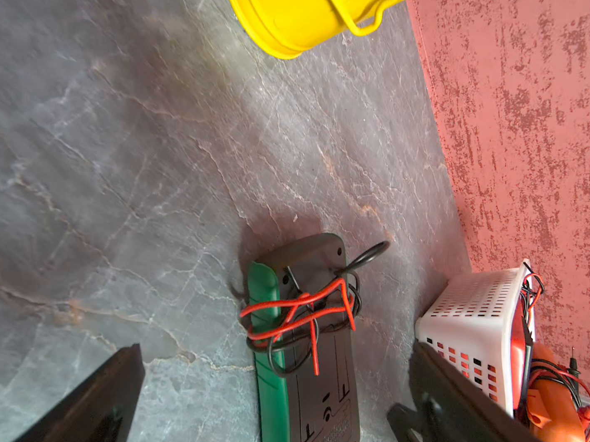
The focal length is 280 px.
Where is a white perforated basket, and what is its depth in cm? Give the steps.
Position in the image: (466, 323)
Endpoints: (415, 327), (510, 338)
Apparent size = √((510 − 415)² + (338 − 327)²) = 96 px
Real size ≈ 10.8 cm
Distance = focal length × real size ÷ apparent size = 280 × 10.8 ÷ 96 = 31.5 cm
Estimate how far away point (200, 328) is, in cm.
16.2
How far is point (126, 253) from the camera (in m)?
0.137
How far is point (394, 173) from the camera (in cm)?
35.8
